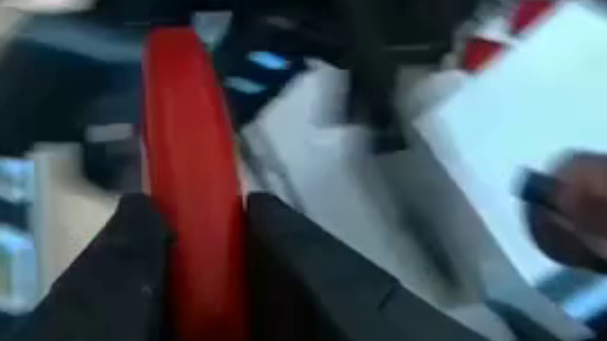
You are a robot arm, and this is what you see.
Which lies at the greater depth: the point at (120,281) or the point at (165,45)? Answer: The point at (165,45)
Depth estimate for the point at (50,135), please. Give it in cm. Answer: 14.9 cm
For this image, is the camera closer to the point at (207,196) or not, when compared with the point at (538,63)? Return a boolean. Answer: True
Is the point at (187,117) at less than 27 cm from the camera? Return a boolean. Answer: True
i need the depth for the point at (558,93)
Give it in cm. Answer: 314.9 cm
